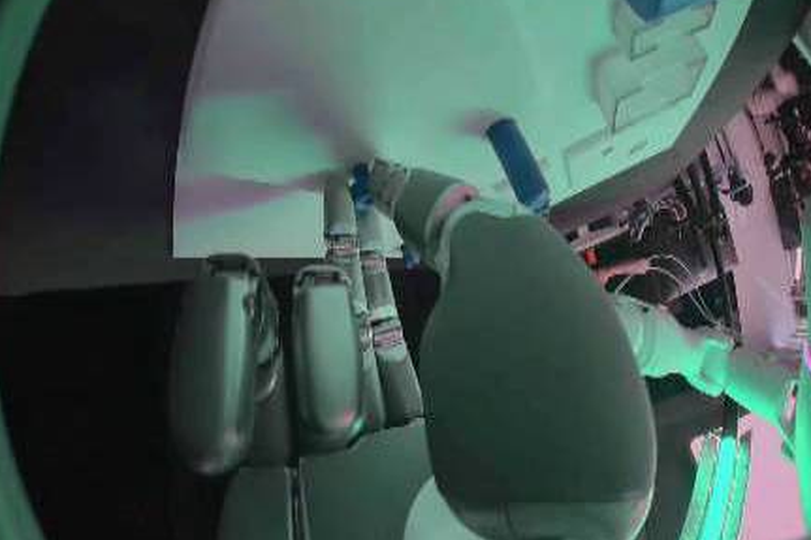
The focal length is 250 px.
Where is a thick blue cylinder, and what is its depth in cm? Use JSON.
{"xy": [527, 181], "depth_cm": 11.4}
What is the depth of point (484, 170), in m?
0.19
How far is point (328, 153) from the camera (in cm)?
11.3
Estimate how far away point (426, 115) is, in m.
0.12
